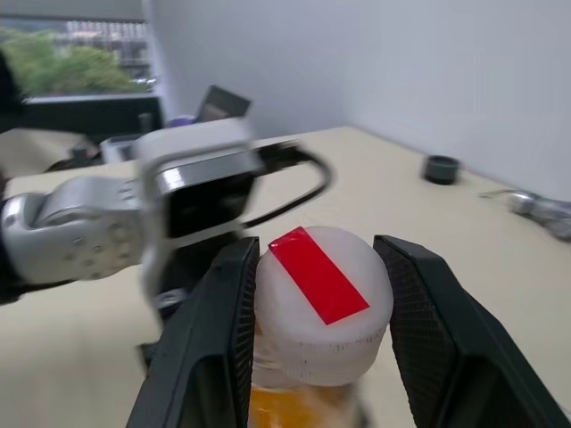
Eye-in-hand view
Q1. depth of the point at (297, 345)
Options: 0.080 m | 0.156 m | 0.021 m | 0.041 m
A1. 0.080 m

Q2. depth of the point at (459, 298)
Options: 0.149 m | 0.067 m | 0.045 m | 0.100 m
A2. 0.067 m

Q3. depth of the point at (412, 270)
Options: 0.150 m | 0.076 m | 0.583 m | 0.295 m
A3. 0.076 m

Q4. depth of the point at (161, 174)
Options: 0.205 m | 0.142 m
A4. 0.142 m

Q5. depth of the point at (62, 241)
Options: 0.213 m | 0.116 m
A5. 0.213 m

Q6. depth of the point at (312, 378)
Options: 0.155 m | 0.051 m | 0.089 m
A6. 0.089 m

